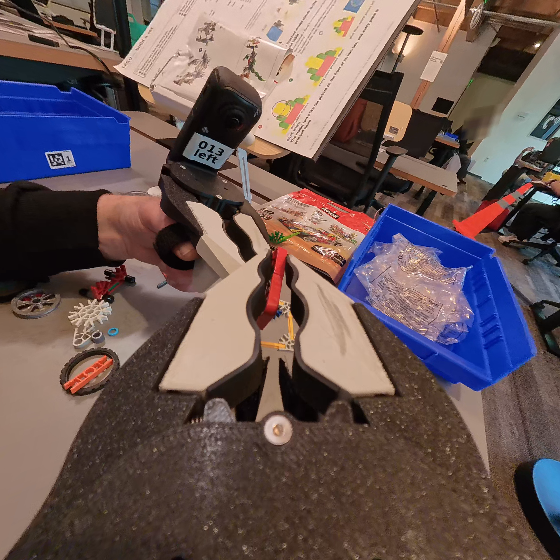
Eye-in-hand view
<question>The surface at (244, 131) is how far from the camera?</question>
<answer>~20.7 centimeters</answer>
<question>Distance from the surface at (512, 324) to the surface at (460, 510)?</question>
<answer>~36.0 centimeters</answer>
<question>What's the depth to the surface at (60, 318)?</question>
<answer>~25.7 centimeters</answer>
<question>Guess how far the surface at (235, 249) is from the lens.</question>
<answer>~17.4 centimeters</answer>
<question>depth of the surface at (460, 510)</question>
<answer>~4.1 centimeters</answer>
